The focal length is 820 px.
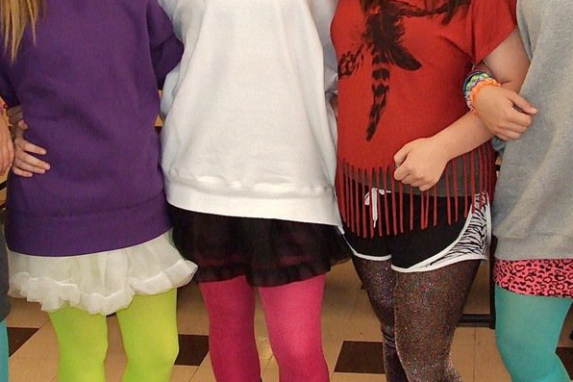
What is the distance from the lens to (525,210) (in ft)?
5.18

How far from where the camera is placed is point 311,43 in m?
1.68

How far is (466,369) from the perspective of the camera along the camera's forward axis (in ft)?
8.46

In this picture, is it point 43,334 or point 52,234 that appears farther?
point 43,334

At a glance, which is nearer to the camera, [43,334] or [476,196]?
[476,196]

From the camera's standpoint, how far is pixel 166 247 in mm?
1780

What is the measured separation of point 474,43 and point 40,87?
85cm

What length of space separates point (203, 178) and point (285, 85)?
0.86 feet

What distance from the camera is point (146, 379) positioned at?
185cm

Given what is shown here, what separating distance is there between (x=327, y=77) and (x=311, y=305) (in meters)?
0.50

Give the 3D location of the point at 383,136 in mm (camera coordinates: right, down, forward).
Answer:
(193, -110, 1620)

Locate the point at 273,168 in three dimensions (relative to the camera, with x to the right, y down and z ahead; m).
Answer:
(-0.03, -0.05, 1.71)

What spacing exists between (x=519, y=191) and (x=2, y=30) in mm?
1048

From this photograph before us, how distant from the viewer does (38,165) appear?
5.40ft

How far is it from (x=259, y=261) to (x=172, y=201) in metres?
0.23

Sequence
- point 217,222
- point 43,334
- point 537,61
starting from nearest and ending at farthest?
1. point 537,61
2. point 217,222
3. point 43,334

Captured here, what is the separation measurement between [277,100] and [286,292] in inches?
16.5

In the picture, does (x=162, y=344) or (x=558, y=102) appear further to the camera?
(x=162, y=344)

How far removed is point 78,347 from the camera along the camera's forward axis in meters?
1.80

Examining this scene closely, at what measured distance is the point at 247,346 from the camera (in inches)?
75.3

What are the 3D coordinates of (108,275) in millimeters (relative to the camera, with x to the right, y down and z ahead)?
(-358, 168, 1706)

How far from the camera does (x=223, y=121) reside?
1.69 meters

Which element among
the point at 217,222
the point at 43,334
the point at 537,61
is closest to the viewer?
the point at 537,61
